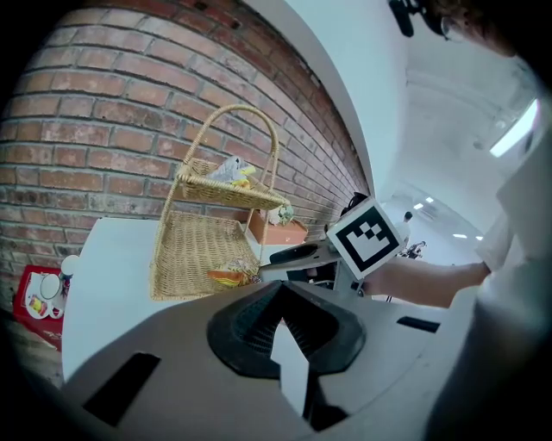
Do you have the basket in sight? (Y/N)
Y
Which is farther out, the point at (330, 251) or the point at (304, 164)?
the point at (304, 164)
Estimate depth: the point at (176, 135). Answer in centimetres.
around 24.7 centimeters
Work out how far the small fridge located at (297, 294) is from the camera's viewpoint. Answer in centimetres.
no small fridge in view
